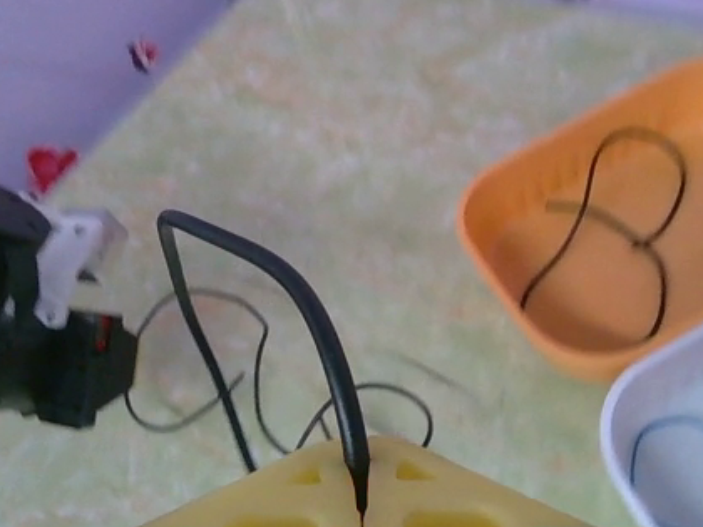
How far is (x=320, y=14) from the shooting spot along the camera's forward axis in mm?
700

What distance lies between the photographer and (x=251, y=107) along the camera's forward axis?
25.69 inches

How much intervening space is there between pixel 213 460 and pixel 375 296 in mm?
166

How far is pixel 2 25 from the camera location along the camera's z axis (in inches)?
24.99

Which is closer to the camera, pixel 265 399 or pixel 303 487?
pixel 303 487

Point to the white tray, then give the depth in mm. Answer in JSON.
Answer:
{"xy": [638, 405], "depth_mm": 379}

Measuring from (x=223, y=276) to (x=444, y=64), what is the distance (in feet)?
0.940

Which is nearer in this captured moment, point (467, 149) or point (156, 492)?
point (156, 492)

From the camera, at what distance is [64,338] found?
0.383 metres

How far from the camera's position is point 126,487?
0.479 metres

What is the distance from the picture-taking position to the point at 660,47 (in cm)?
54.9

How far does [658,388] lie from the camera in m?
0.379

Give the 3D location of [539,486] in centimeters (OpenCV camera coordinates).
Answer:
(11.4, 13.5, 40.5)

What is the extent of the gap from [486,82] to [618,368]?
310 millimetres

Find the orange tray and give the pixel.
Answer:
(511, 271)

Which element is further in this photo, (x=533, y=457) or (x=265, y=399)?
(x=265, y=399)

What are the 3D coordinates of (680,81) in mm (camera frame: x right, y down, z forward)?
(235, -130, 457)

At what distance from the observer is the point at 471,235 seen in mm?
445

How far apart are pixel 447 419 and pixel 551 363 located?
78mm
